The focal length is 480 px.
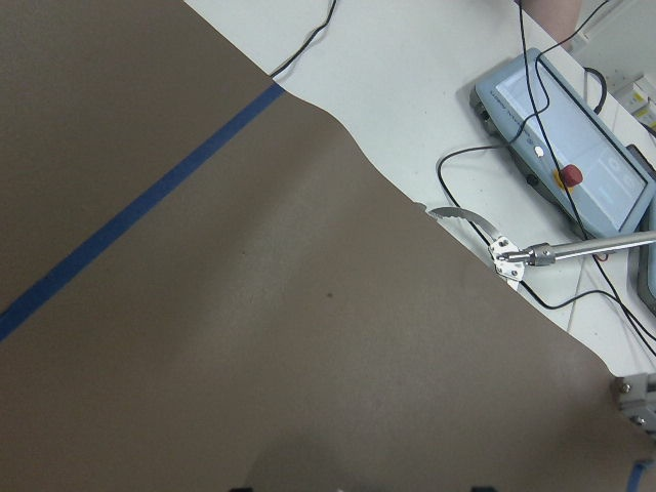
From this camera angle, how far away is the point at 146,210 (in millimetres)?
271

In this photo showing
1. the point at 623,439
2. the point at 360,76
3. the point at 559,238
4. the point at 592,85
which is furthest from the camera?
the point at 592,85

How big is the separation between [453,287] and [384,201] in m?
0.083

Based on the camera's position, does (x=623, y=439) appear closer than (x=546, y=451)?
No

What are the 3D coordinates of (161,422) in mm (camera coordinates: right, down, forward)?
(-81, 84, 231)

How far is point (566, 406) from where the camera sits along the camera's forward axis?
0.361 metres

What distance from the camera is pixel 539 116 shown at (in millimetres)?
674

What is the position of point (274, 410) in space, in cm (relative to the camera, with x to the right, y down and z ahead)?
(-2.9, 8.8, 25.9)

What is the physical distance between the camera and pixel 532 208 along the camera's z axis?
2.065 ft

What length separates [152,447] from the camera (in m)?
0.225

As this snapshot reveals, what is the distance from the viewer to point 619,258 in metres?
0.677

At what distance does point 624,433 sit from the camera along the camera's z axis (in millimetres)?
378

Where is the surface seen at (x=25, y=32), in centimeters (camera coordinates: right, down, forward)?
(-18.1, -12.9, 28.3)

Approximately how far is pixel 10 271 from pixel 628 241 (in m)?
0.664

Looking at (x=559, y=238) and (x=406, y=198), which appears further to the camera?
(x=559, y=238)

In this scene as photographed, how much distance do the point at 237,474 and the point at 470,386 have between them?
0.170m

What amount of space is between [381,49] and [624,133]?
51.8 centimetres

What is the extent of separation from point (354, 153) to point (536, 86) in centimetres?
47.7

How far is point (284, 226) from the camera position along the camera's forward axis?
0.311 metres

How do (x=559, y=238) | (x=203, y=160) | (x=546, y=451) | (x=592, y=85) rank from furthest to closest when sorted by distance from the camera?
(x=592, y=85) → (x=559, y=238) → (x=546, y=451) → (x=203, y=160)

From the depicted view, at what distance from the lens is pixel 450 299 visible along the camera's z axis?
35.1 centimetres

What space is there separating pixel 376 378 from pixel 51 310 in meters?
0.184
